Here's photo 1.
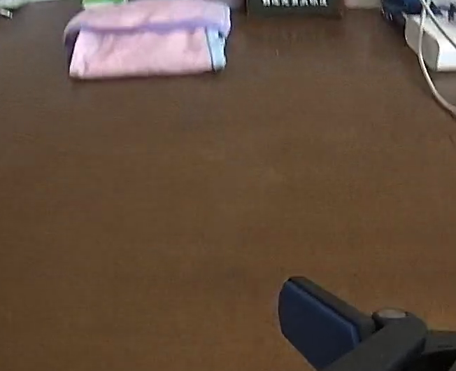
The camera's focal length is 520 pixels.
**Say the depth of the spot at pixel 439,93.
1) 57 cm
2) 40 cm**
2)

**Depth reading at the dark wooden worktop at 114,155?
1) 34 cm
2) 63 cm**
1)

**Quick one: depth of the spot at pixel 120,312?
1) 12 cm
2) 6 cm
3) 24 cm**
3)

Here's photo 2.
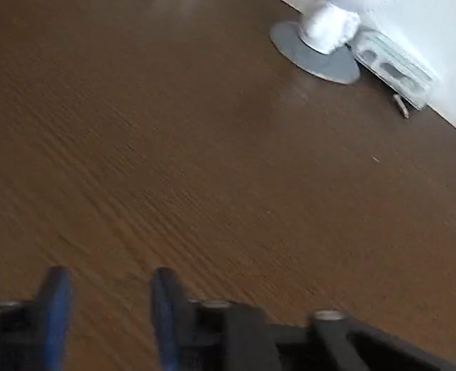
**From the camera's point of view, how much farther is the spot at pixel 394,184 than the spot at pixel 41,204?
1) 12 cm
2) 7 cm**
1)

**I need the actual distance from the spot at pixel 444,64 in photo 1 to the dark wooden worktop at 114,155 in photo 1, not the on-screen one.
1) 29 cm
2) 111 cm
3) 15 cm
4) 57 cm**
1)

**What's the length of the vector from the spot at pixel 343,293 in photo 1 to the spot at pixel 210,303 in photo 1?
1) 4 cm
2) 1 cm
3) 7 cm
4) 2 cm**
3)

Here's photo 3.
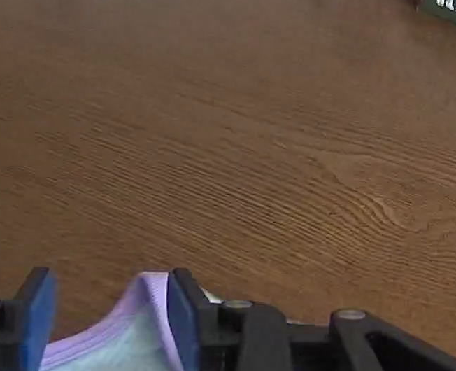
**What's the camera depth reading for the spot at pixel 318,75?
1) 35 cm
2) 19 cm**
1)

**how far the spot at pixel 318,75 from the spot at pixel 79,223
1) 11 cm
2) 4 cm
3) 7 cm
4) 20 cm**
4)

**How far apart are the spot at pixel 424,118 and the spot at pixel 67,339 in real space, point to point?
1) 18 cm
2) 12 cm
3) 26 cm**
3)

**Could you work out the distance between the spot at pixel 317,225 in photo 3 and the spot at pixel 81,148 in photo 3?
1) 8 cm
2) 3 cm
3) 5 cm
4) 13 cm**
4)

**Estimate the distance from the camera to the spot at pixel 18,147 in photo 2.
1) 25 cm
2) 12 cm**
1)

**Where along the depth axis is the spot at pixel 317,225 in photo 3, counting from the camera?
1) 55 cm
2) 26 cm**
2)

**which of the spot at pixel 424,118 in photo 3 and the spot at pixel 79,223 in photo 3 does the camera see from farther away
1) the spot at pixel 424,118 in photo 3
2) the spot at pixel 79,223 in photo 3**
1)

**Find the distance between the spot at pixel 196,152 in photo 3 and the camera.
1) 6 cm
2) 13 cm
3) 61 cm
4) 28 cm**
4)

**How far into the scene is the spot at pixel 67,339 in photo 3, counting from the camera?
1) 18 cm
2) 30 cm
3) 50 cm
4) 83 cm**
1)

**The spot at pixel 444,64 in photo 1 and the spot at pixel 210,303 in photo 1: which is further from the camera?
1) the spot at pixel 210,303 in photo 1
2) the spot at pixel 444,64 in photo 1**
2)

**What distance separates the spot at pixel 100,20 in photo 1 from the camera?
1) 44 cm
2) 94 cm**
1)

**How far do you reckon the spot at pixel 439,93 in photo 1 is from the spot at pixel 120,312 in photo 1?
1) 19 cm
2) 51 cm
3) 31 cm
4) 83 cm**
3)

